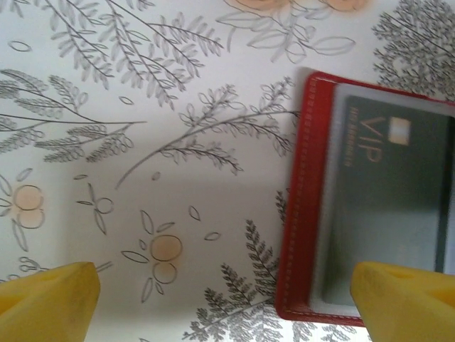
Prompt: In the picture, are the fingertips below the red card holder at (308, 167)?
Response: Yes

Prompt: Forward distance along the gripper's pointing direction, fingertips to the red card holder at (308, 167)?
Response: 3.6 centimetres

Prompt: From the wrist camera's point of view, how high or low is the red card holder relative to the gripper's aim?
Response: Up: 2.3 centimetres

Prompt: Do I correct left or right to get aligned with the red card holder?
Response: Right

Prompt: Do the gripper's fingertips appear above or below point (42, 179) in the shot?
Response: Below

